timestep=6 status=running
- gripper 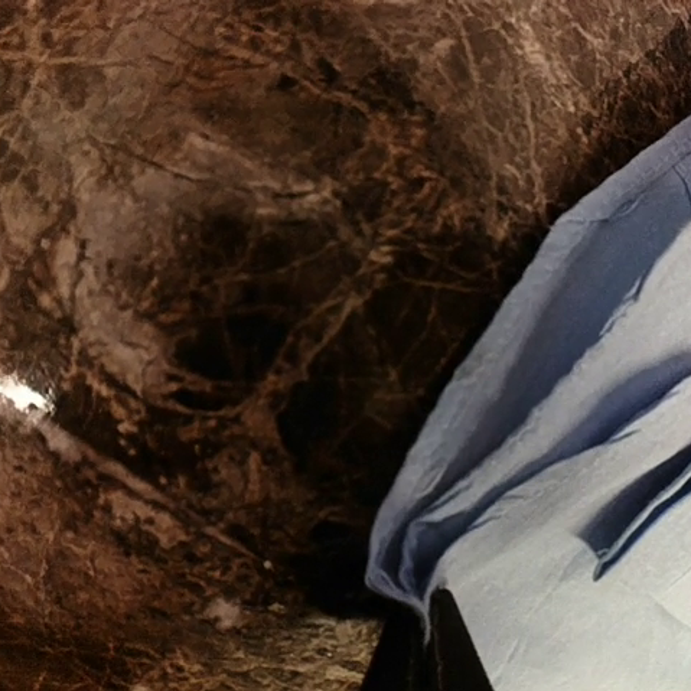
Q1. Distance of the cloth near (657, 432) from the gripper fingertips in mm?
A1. Measured from the fingertips, the cloth near (657, 432) is 60 mm away.

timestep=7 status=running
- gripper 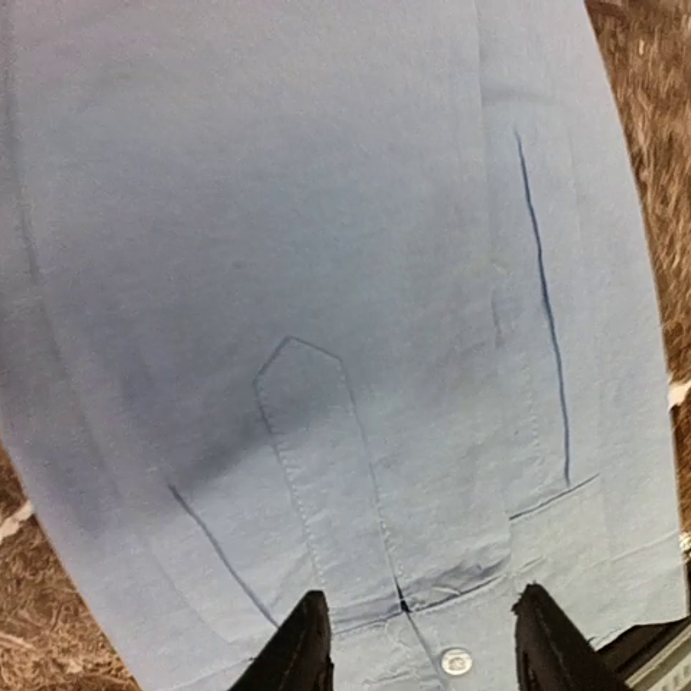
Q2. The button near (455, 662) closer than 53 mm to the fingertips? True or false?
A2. False

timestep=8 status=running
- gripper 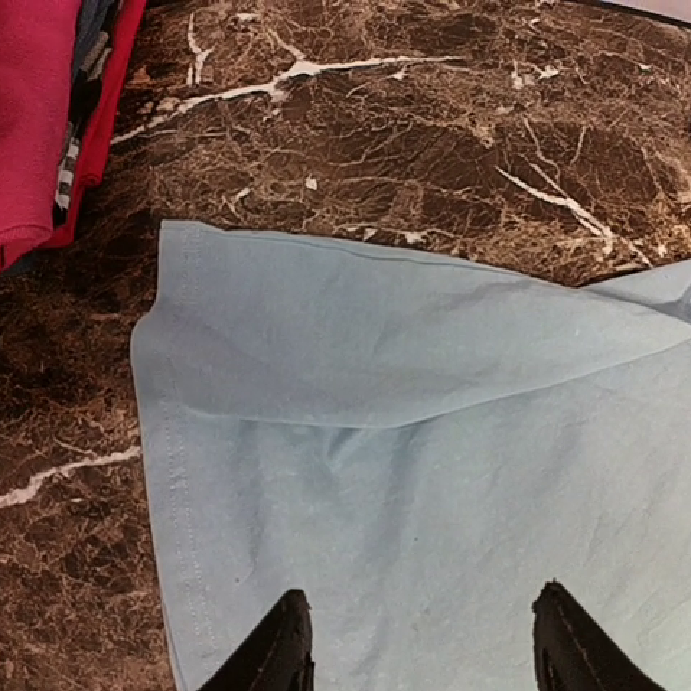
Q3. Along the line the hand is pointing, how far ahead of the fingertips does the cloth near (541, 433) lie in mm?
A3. The forward distance from the fingertips along the tool axis to the cloth near (541, 433) is 134 mm.

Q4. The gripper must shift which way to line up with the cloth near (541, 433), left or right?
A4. To bring the tool in line with the cloth near (541, 433), nudge it right.

